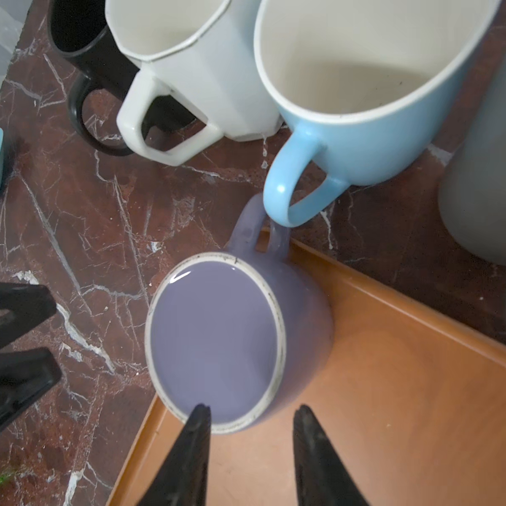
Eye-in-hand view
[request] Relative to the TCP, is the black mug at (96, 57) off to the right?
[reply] no
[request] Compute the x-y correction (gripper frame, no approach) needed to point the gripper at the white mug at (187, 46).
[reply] 2.5cm left, 10.8cm up
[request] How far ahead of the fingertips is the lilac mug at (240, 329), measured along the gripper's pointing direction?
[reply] 3.5cm
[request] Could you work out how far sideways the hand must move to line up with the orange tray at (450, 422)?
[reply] 11.5cm right
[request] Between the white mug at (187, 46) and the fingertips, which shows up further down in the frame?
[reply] the fingertips
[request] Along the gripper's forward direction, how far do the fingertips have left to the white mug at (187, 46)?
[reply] 8.8cm
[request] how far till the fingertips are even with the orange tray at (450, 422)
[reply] 3.9cm
